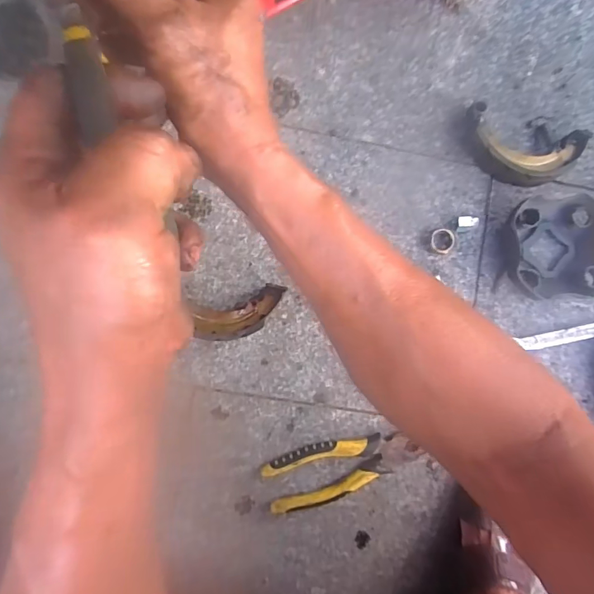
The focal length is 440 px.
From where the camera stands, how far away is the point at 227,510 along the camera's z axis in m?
0.485

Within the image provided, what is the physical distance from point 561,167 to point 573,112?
0.085 metres

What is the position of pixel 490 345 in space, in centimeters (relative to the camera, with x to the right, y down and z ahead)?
(9.6, 2.4, 21.8)

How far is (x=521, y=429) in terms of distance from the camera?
8.21 inches

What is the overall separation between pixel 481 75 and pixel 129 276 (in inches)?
20.97

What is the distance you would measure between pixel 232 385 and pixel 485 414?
1.068 ft

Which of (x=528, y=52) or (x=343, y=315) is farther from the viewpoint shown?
(x=528, y=52)

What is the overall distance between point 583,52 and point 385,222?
1.066 ft

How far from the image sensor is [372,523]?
492 millimetres

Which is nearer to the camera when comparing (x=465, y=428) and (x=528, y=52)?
(x=465, y=428)

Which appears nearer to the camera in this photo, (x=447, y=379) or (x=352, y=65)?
(x=447, y=379)

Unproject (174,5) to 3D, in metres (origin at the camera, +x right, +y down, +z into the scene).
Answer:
(-0.053, -0.126, 0.191)

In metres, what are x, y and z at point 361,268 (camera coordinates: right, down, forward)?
(0.033, -0.015, 0.222)

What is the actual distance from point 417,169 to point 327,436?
322 mm

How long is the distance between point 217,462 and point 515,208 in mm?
440

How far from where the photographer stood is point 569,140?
0.501 meters

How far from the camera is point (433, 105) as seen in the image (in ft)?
1.681

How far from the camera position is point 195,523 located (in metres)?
0.483

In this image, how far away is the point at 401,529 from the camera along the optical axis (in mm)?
493

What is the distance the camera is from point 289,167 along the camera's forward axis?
0.715ft

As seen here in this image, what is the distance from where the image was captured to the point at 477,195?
1.680ft
